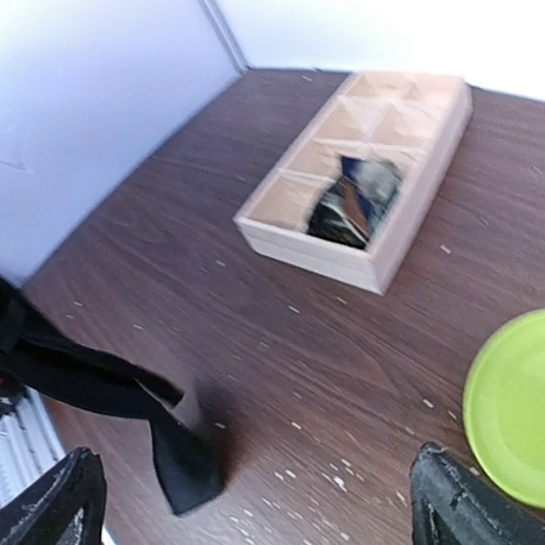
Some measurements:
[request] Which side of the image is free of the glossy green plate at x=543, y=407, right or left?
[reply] Left
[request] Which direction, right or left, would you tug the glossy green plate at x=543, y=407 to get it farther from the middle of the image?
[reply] Right
